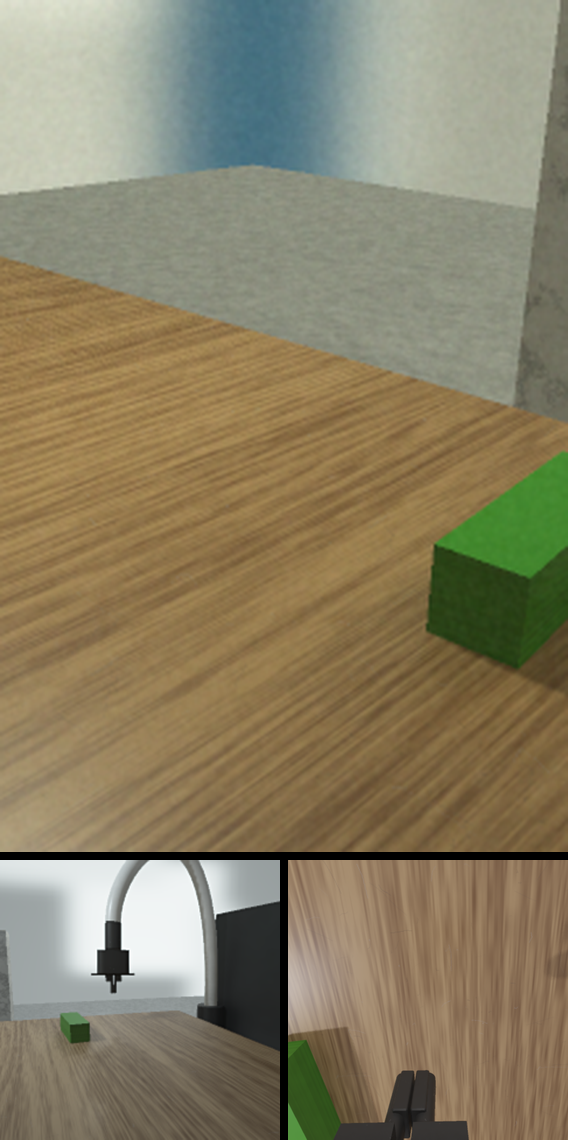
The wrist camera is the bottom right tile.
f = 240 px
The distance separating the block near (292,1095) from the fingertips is 12.0 cm.
